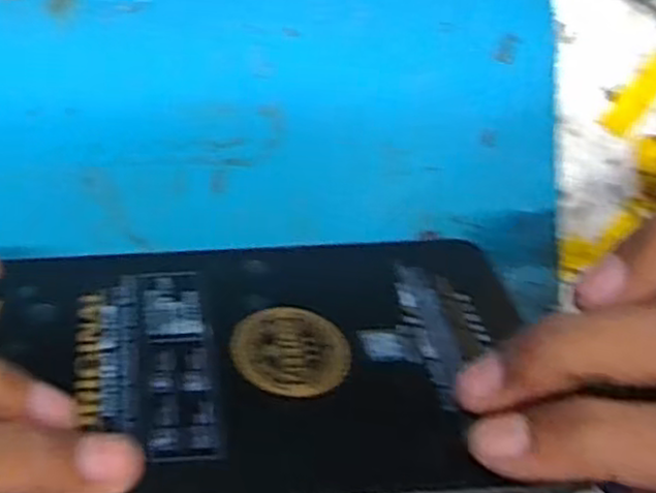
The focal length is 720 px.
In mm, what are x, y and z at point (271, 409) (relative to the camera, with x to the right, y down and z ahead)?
(-13, 35, 160)

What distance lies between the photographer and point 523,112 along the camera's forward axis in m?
0.212

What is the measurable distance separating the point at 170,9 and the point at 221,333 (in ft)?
0.279

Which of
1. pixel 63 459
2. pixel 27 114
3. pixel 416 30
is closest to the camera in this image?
pixel 63 459

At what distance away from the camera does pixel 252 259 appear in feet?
0.630

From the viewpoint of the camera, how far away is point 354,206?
0.206 m

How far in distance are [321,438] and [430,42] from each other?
0.359 ft

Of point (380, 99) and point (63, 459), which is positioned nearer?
point (63, 459)

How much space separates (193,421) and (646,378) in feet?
0.280

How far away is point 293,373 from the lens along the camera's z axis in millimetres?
167

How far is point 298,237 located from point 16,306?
77 millimetres

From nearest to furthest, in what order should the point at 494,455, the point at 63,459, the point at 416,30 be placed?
1. the point at 63,459
2. the point at 494,455
3. the point at 416,30

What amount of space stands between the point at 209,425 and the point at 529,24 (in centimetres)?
13.6

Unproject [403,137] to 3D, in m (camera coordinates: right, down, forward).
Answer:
(0.019, -0.030, 0.207)

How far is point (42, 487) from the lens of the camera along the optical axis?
12.6 cm

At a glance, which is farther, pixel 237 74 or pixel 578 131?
pixel 578 131

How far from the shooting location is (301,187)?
201mm

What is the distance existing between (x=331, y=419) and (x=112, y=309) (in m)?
0.057

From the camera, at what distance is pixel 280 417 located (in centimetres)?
15.9

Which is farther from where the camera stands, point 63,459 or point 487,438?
point 487,438

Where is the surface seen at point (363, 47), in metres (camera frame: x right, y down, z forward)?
(0.008, -0.054, 0.199)

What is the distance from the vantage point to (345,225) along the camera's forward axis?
205 mm

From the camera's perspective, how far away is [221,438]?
15.3cm
